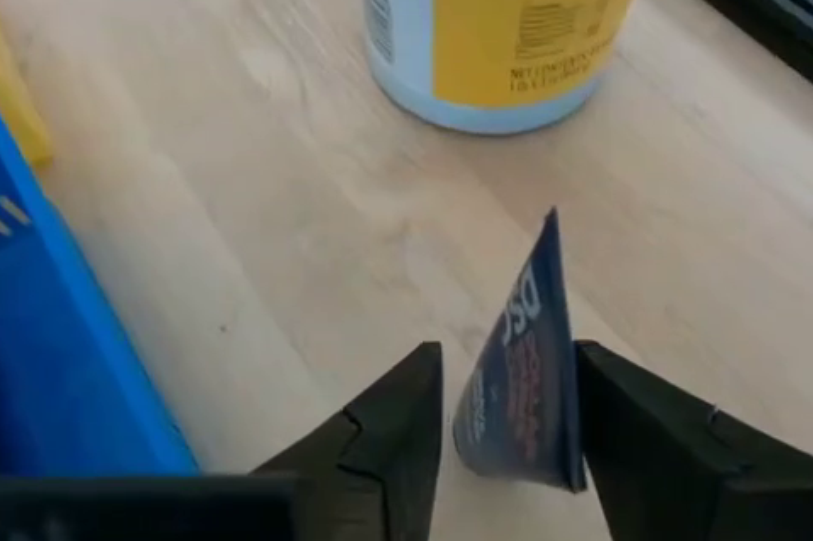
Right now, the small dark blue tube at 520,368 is 0.004 metres from the gripper tips.
